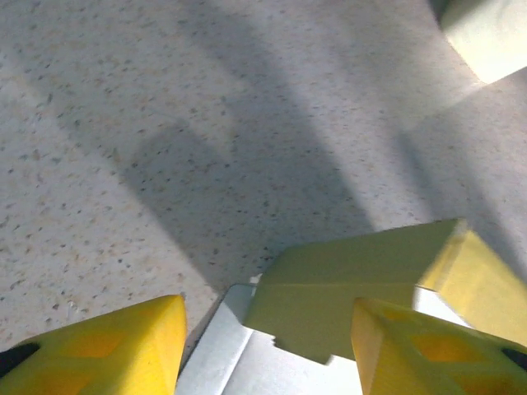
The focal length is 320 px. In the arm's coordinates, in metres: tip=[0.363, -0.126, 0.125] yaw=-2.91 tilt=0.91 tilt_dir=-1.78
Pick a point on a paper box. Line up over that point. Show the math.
Paper box: pixel (354, 271)
Where the gripper would land: (176, 309)
Offset right in the picture ≈ 0.054 m
Offset up in the picture ≈ 0.016 m
Picture right, in the arm's axes = (cos(yaw), sin(yaw)) = (cos(-2.91), sin(-2.91)) = (-0.973, -0.230)
Picture up, in the arm's axes = (-sin(yaw), cos(yaw)) = (0.230, -0.973)
Move = offset right × picture right + offset up × picture up = 0.054 × (-0.973, -0.230) + 0.016 × (0.230, -0.973) = (-0.049, -0.028) m
Goal = tip + move = (0.363, -0.126) + (-0.049, -0.028) = (0.314, -0.154) m
Distance to move = √((-0.049)² + (-0.028)²) = 0.056 m
Lined up before the move (within 0.02 m)? 0.056 ≥ 0.02, so no
